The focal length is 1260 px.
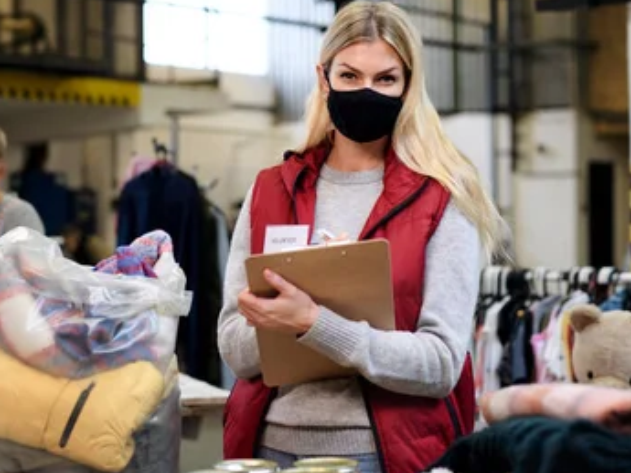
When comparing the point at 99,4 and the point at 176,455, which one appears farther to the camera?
the point at 99,4

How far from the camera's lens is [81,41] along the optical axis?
1130cm

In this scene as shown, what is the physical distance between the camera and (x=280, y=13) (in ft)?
50.5

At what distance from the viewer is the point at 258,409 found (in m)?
2.10

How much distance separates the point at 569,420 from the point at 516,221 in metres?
14.6

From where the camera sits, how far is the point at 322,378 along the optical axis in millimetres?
2070

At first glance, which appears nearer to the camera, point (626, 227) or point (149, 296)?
point (149, 296)

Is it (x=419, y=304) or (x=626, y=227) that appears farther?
(x=626, y=227)

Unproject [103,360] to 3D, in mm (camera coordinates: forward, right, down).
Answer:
(1789, -301, 177)

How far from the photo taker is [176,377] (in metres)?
1.91

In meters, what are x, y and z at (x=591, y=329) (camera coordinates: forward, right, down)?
(2.02, 0.43, 0.15)

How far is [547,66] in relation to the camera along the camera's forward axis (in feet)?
52.8

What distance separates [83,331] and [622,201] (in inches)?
608

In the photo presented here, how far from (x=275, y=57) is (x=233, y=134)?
6.43 feet

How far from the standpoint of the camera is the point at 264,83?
1598cm

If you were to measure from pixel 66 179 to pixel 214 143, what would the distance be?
7.82 feet

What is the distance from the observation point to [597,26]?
1621cm

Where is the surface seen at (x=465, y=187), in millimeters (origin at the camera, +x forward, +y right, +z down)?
(2158, 254, -84)

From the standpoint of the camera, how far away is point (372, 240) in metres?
1.91

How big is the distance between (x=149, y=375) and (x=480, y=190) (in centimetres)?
70

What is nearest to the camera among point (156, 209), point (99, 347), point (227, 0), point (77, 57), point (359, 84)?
point (99, 347)

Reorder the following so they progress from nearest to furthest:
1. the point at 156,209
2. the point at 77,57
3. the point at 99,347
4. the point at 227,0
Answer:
the point at 99,347, the point at 156,209, the point at 77,57, the point at 227,0

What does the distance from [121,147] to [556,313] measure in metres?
7.23
